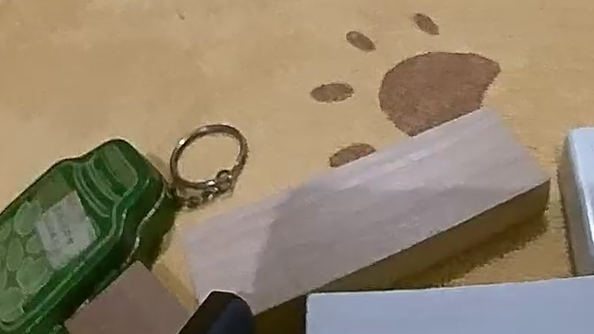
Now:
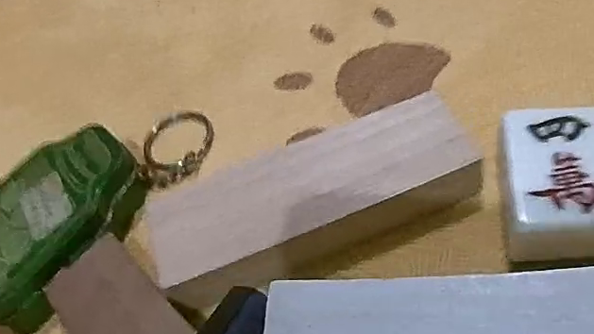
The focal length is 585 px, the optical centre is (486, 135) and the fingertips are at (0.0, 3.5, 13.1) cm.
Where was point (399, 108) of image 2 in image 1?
[455, 126]
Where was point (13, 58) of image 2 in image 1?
[23, 64]
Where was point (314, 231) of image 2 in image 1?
[380, 262]
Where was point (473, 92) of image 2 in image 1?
[522, 107]
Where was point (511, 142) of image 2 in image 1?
[579, 163]
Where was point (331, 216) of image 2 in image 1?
[397, 245]
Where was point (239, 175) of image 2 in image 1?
[284, 199]
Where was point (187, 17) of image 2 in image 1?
[211, 21]
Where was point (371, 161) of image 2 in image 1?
[430, 184]
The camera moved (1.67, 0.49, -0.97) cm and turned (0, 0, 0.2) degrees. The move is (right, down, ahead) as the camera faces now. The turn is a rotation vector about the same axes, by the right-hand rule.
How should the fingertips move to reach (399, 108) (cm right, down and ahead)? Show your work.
Same point in image 1: (455, 126)
Lens distortion: small
Corrected for the turn = (455, 126) rotated by (0, 0, -0.2) degrees = (455, 126)
Disparity in x = 455 − 399 = 56 px
Pixels from centre = 455 − 486 = -31 px
Depth = (focal length × move right − pixels from centre × move ahead) / disparity = (585 × 1.67 − (-31) × (-0.97)) / 56 = (976.95 − 30.07) / 56 = 946.88 / 56 = 16.9 cm
Right of the camera = (x − centre x) × depth / focal length = (399 − 486) × 16.9 / 585 = -2.5 cm
Down from the camera = (y − centre y) × depth / focal length = (108 − 135) × 16.9 / 585 = -0.8 cm
From the fingertips = (right, down, depth) − fingertips = (-2.5, -0.8, 16.9) − (0.0, 3.5, 13.1) = (-2.5, -4.3, 3.8) cm
Between the fingers? no
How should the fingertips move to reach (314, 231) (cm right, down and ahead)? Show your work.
Same point in image 1: (380, 262)
Lens distortion: small
Corrected for the turn = (380, 262) rotated by (0, 0, -0.2) degrees = (380, 262)
Disparity in x = 380 − 314 = 66 px
Pixels from centre = 380 − 486 = -106 px
Depth = (focal length × move right − pixels from centre × move ahead) / disparity = (585 × 1.67 − (-106) × (-0.97)) / 66 = (976.95 − 102.82) / 66 = 874.13 / 66 = 13.2 cm
Right of the camera ≈ -4.0 cm
Down from the camera ≈ 2.3 cm
From the fingertips = (right, down, depth) − fingertips = (-4.0, 2.3, 13.2) − (0.0, 3.5, 13.1) = (-4.0, -1.2, 0.1) cm
Between the fingers? maybe
